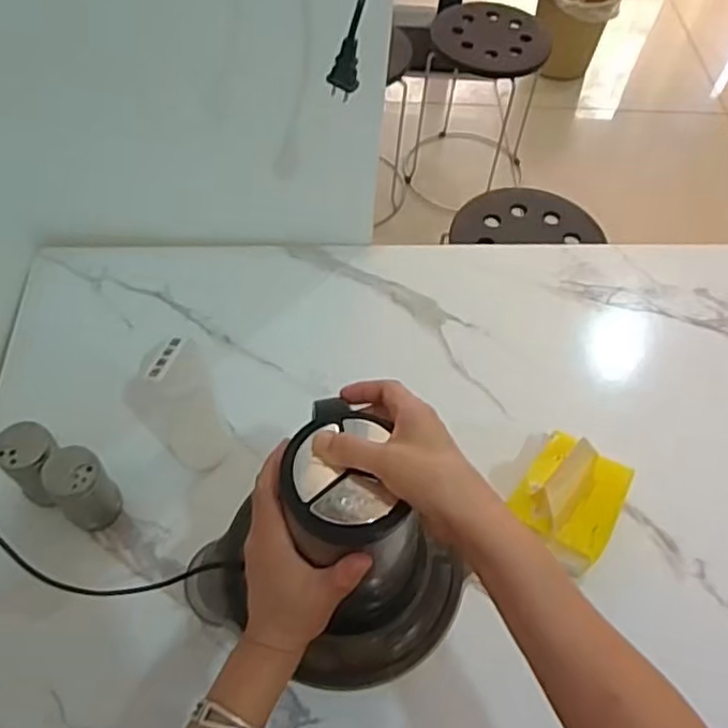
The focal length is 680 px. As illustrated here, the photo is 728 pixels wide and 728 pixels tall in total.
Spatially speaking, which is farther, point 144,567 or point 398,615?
point 144,567

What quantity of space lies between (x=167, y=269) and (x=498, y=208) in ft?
2.36

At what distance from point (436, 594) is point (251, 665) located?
158mm

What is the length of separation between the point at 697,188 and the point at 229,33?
1.89 metres

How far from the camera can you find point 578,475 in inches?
26.09

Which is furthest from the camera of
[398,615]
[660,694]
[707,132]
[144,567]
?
[707,132]

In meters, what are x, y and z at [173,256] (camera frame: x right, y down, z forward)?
(-0.246, -0.137, 0.885)

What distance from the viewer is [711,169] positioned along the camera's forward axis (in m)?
2.07

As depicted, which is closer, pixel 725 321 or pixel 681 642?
pixel 681 642

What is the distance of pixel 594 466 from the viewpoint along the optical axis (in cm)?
67.2

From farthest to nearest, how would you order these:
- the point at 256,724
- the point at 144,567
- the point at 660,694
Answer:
the point at 144,567 → the point at 256,724 → the point at 660,694

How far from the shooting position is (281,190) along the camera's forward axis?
0.79 meters

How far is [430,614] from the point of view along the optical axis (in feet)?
1.68

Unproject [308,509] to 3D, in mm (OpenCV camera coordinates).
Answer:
(-32, 86, 395)

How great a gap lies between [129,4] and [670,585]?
2.439 feet

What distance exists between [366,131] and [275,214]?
0.468ft

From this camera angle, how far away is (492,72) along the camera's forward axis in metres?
1.66

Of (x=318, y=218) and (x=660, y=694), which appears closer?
(x=660, y=694)

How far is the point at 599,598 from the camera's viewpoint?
673 millimetres

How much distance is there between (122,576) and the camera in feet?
2.09

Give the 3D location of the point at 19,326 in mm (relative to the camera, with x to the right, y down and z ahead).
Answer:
(-402, -42, 801)

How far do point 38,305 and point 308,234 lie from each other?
32.8cm

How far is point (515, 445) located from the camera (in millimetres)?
740
